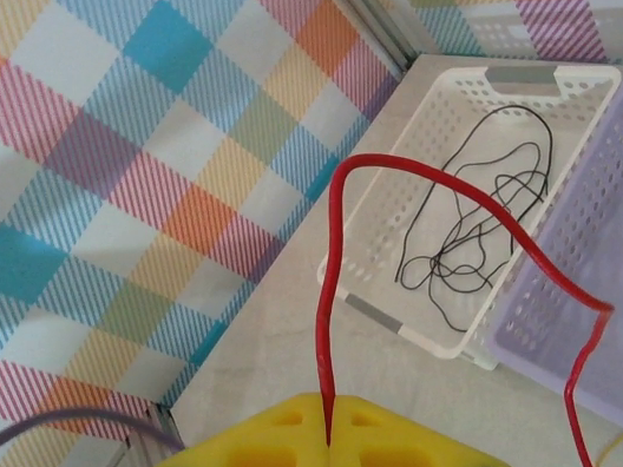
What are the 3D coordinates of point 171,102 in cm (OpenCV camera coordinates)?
(-19.1, -18.0, 64.3)

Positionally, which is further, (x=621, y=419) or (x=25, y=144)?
(x=25, y=144)

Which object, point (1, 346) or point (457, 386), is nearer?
point (457, 386)

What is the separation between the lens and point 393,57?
0.784m

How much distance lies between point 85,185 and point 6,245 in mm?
123

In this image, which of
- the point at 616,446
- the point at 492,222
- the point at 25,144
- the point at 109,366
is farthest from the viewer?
the point at 109,366

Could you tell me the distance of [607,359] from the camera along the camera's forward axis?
36.6cm

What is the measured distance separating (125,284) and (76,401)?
0.670 ft

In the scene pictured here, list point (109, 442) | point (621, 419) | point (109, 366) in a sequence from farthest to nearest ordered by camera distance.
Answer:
point (109, 442) → point (109, 366) → point (621, 419)

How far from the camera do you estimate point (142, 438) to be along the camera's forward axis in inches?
29.51

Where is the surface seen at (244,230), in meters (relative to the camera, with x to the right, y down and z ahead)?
(-0.109, -0.004, 0.765)

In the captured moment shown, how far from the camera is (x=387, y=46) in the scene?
2.516 feet

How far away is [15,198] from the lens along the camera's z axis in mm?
585

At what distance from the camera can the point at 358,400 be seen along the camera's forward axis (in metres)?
0.086

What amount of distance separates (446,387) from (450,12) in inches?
19.27

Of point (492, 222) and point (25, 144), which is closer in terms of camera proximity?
point (492, 222)

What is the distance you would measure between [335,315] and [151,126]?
357 mm

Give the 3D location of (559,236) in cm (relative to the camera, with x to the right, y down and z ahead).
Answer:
(20.5, 0.2, 37.6)

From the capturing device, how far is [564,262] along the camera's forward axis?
1.291ft

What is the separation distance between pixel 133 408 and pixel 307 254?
1.309 feet

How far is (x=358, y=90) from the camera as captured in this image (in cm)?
79.1

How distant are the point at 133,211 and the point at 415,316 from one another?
0.418 metres

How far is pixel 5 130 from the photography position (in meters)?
0.557
